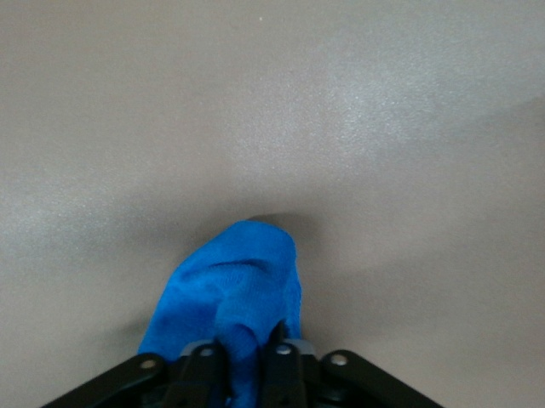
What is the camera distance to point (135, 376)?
10.2 centimetres

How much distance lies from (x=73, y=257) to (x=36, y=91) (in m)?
0.08

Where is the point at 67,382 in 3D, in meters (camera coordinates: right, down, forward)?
(-0.106, 0.091, 0.167)

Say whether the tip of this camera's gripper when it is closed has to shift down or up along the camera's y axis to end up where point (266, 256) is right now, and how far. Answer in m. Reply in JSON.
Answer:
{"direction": "up", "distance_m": 0.038}

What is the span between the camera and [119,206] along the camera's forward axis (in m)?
0.15

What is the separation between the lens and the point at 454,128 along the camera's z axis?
147 millimetres

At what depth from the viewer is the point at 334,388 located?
0.10m

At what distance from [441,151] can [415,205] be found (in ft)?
0.09

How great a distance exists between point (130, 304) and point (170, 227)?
0.146 feet

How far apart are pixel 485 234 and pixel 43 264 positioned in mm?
212

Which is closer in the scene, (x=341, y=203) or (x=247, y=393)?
(x=247, y=393)

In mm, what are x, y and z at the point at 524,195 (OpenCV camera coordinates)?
(115, -4, 150)

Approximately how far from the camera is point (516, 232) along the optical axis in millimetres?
152

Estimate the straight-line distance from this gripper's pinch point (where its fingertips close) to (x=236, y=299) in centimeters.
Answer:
4.6

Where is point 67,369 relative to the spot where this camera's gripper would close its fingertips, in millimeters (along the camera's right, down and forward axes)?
(-94, 24, 2)

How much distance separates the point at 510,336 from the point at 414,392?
0.328 ft

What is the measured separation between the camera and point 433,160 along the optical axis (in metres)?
0.15

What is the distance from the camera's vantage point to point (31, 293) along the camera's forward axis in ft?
0.53

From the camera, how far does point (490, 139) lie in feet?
0.48

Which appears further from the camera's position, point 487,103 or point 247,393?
point 487,103

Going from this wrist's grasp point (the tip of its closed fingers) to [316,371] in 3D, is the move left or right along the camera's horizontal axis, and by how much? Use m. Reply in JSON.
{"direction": "right", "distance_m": 0.025}

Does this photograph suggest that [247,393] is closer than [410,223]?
Yes

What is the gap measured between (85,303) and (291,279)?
0.338 feet

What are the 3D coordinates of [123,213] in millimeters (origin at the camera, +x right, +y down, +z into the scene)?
(-72, 4, 155)

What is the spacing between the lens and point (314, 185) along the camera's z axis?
152 millimetres
